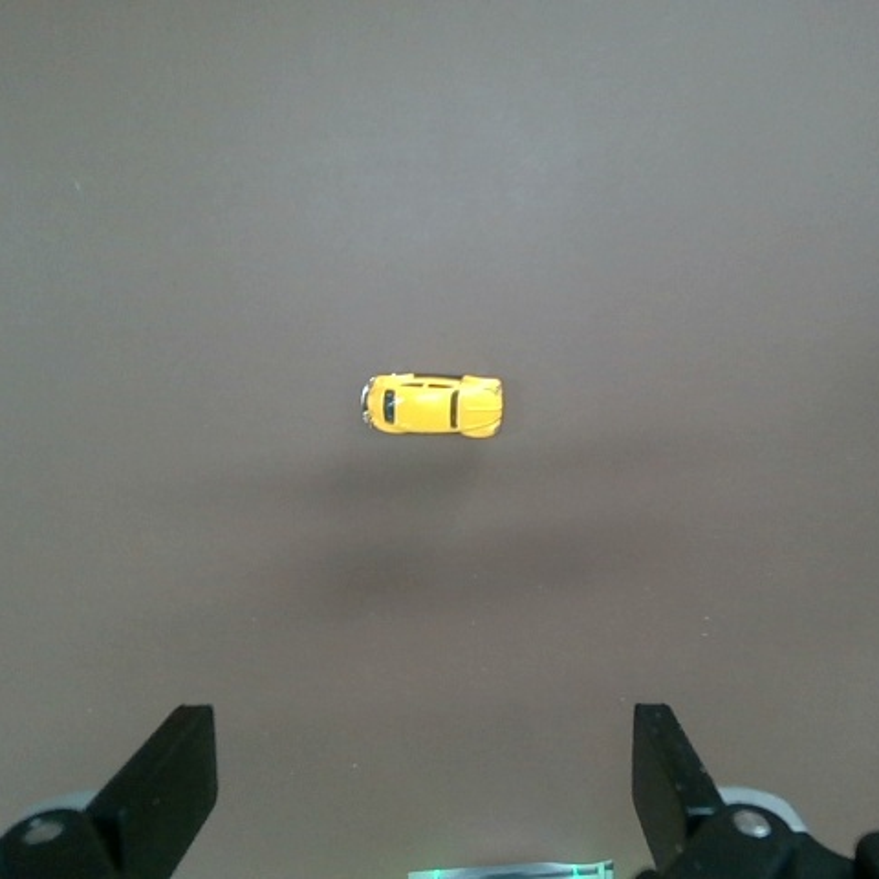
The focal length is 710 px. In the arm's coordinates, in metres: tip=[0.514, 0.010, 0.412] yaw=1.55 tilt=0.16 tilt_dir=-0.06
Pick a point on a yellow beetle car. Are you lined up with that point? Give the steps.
Yellow beetle car: pixel (433, 405)
Spot straight below the gripper: (460, 404)
Error right in the picture ≈ -0.020 m
Error up in the picture ≈ 0.001 m
Picture right, in the arm's axes = (cos(yaw), sin(yaw)) = (cos(1.55), sin(1.55)) = (0.021, 1.000)
Picture up, in the arm's axes = (-sin(yaw), cos(yaw)) = (-1.000, 0.021)
Move = error right * picture right + error up * picture up = -0.020 * (0.021, 1.000) + 0.001 * (-1.000, 0.021) = (-0.001, -0.020) m
Target = tip + move = (0.514, 0.010) + (-0.001, -0.020) = (0.513, -0.010) m
Distance to move = sqrt((-0.001)^2 + (-0.020)^2) = 0.02002 m
Lined up (within 0.02 m)? 0.02002 >= 0.02, so no
